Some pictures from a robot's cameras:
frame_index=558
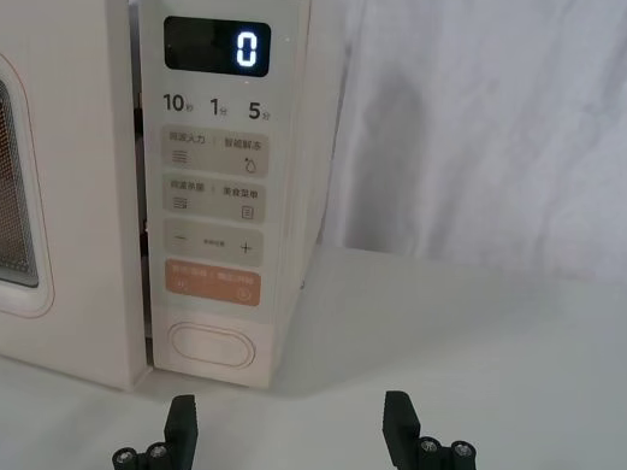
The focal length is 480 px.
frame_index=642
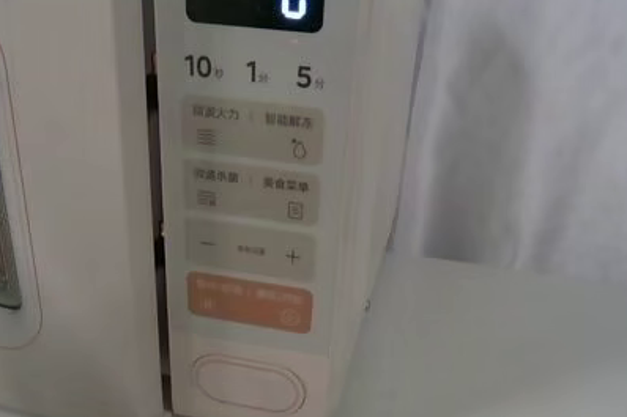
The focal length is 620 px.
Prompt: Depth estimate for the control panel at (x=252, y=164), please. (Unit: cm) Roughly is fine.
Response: 25 cm

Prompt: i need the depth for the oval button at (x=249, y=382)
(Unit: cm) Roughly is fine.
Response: 30 cm

